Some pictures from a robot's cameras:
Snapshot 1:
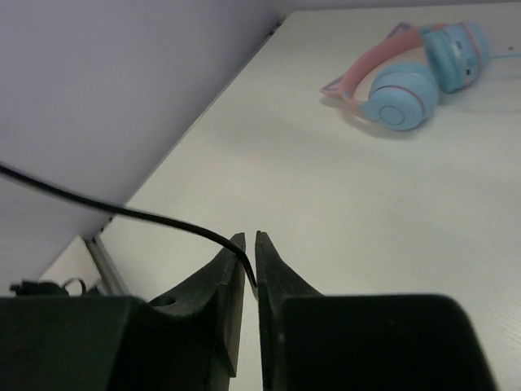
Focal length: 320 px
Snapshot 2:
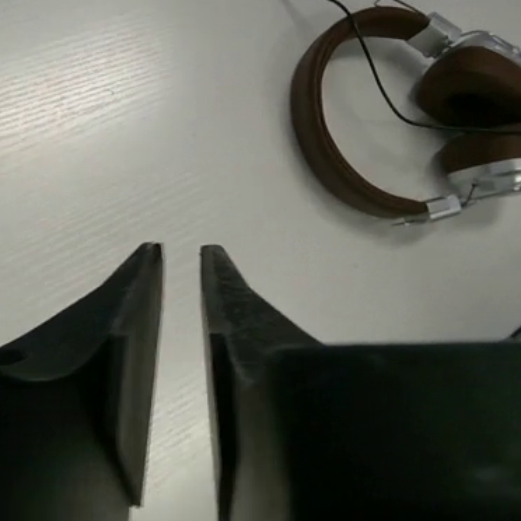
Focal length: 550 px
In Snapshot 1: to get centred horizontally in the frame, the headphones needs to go left.
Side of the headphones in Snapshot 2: right.
